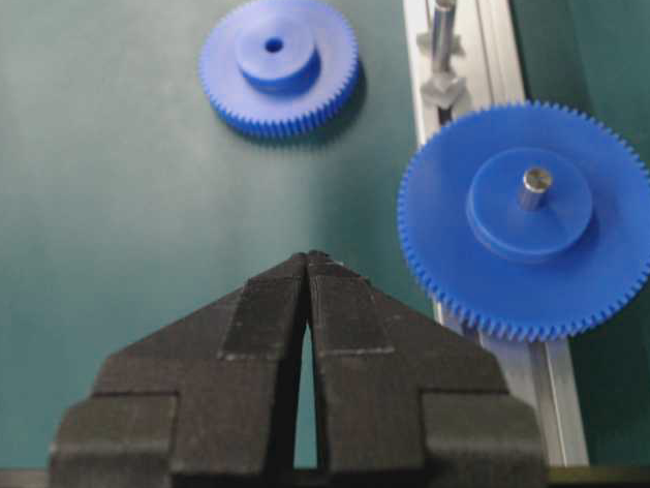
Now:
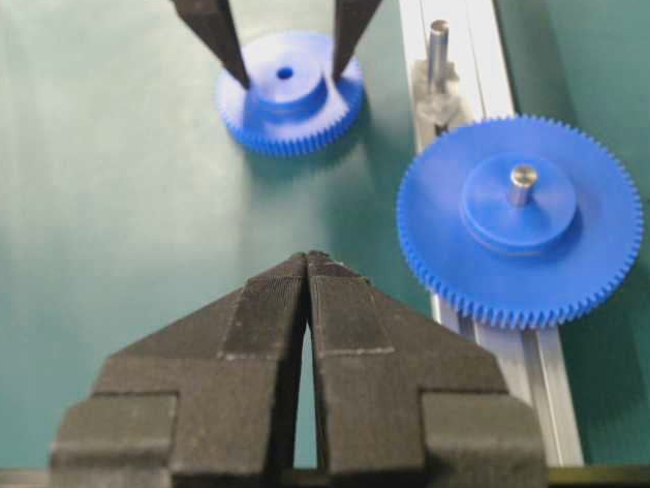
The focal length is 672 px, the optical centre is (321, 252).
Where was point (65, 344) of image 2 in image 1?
[43, 344]
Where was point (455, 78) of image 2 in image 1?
[460, 53]
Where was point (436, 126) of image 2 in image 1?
[439, 109]
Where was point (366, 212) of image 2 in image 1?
[362, 202]
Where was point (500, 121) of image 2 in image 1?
[510, 108]
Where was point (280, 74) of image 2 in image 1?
[269, 47]
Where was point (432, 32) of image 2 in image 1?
[437, 8]
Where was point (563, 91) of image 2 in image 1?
[576, 68]
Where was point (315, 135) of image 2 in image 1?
[308, 116]
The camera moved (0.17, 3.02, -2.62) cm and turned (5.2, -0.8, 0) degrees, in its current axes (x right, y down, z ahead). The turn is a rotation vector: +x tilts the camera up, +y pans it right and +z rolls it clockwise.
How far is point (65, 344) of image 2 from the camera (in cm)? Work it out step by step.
In image 1: (43, 344)
Lens distortion: small
Corrected for the turn = (43, 344) rotated by (-5.2, 0.8, 0) degrees = (49, 406)
Parallax in y = 406 - 344 = 62 px
Pixels from centre = 406 - 252 = 154 px
Depth = (focal length × move down - pixels from centre × move ahead) / parallax = (672 × 3.02 - 154 × (-2.62)) / 62 = (2029.44 - (-403.48)) / 62 = 2432.92 / 62 = 39.2 cm
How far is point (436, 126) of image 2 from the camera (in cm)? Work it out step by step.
In image 1: (439, 109)
Lens distortion: small
Corrected for the turn = (439, 109) rotated by (-5.2, 0.8, 0) degrees = (447, 171)
Parallax in y = 171 - 126 = 45 px
Pixels from centre = 171 - 252 = -81 px
Depth = (focal length × move down - pixels from centre × move ahead) / parallax = (672 × 3.02 - (-81) × (-2.62)) / 45 = (2029.44 - 212.22) / 45 = 1817.22 / 45 = 40.4 cm
